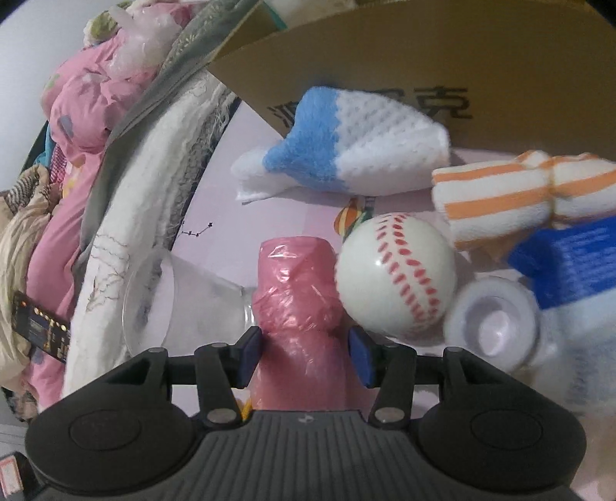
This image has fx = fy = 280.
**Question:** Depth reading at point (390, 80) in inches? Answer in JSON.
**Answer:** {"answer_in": 5.1}

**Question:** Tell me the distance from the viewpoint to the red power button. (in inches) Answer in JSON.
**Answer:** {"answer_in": null}

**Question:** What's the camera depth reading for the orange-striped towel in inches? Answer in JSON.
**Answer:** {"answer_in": 3.8}

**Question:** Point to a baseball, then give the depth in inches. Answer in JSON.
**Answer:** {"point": [396, 273], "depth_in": 4.2}

